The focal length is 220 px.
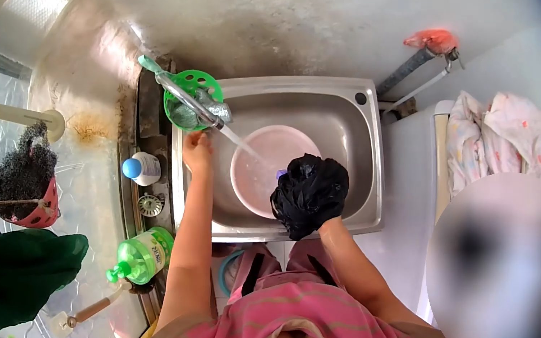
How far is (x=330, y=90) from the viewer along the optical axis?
60.7 centimetres

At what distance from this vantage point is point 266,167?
680 mm

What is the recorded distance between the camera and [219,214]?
2.093 ft

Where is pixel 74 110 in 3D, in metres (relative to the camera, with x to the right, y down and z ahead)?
(-0.420, -0.126, 0.327)

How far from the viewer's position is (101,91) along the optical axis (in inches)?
15.81

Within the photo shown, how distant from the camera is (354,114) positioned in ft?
2.271

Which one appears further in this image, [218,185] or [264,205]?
[218,185]

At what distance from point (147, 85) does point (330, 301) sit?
705 millimetres

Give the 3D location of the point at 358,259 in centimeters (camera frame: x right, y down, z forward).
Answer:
(19.2, 19.2, 41.9)

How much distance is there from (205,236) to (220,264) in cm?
84.9

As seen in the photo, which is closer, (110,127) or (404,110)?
(110,127)

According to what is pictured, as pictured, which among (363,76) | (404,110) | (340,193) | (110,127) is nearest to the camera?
(340,193)

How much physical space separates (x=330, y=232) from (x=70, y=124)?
614 millimetres

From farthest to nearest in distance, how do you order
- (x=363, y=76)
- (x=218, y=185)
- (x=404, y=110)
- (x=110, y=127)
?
(x=404, y=110)
(x=363, y=76)
(x=218, y=185)
(x=110, y=127)

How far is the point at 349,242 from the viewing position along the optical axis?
44.6 cm

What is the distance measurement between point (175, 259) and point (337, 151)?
23.72 inches

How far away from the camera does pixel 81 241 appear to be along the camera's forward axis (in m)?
0.283

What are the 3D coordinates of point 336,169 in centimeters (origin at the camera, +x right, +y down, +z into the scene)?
(13.5, 0.2, 44.0)

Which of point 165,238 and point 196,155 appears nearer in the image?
point 196,155

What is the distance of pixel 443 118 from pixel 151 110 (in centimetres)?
84.8

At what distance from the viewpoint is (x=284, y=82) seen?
60.5 cm

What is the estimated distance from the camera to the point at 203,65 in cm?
74.4

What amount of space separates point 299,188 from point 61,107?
0.518 meters
